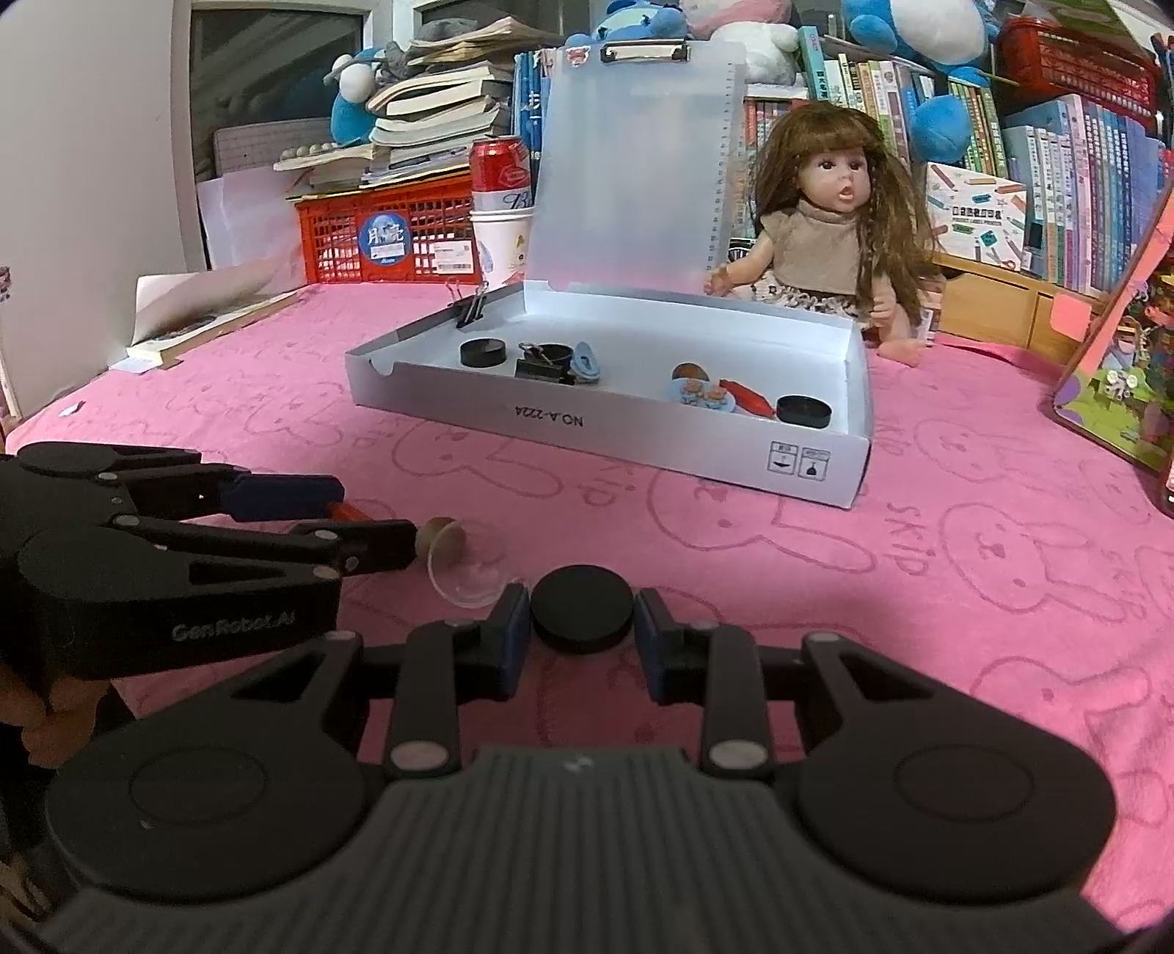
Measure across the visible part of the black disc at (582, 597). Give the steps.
Actual size ≈ 2.6 cm
Endpoints: (582, 565), (582, 654)
Size in pixels = 654 - 565 = 89 px
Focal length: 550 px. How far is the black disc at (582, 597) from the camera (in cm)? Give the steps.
Distance from the camera = focal length * actual size / size in pixels = 550 * 2.6 / 89 = 16.1 cm
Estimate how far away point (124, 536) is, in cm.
10.4
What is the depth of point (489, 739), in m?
0.140
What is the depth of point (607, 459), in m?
0.267
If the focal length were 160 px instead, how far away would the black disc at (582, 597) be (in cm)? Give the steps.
Distance from the camera = focal length * actual size / size in pixels = 160 * 2.6 / 89 = 4.7 cm
